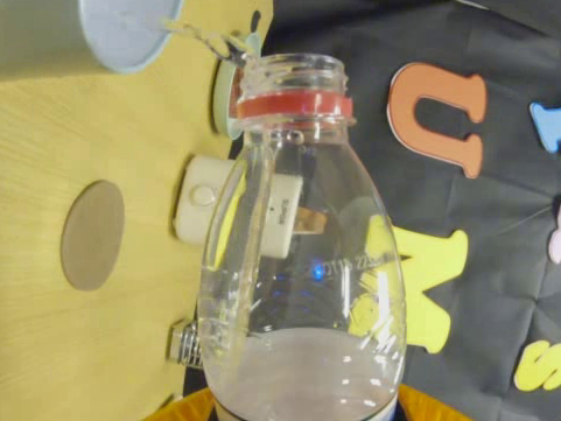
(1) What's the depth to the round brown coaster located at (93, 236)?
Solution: 10.9 inches
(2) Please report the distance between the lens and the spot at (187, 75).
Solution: 15.8 inches
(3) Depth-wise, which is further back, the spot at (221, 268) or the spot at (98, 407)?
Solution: The spot at (98, 407)
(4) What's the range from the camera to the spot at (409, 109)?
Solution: 35.3 inches
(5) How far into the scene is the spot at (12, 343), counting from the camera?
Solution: 6.9 inches
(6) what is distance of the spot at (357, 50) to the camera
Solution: 35.1 inches
